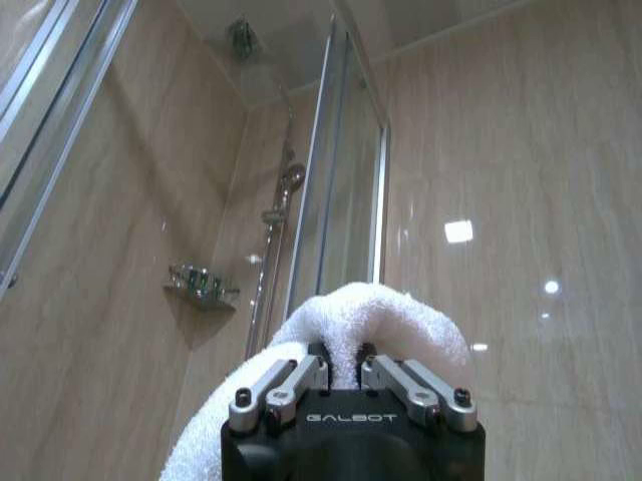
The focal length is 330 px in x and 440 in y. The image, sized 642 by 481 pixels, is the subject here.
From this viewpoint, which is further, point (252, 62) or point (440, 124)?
point (252, 62)

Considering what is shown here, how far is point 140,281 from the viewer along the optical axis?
1255mm

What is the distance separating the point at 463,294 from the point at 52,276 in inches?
50.65

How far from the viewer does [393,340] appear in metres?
0.206

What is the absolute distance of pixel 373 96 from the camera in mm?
1231

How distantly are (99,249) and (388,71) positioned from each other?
1.267 meters

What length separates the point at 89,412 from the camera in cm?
107.9

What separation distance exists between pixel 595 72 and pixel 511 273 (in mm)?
569

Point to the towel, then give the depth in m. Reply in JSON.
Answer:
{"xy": [371, 317], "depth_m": 0.205}

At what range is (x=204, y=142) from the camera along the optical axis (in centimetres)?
154.7

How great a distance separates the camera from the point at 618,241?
85.6 centimetres

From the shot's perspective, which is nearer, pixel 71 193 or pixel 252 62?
pixel 71 193

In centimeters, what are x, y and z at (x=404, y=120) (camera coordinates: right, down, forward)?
(32.5, -38.2, 132.0)

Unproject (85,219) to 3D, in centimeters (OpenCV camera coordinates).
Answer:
(-81.2, -6.6, 109.4)

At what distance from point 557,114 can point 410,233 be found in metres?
0.539

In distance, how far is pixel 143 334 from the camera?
125.7cm

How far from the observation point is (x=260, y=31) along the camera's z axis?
1.459m

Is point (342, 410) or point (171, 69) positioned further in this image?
point (171, 69)
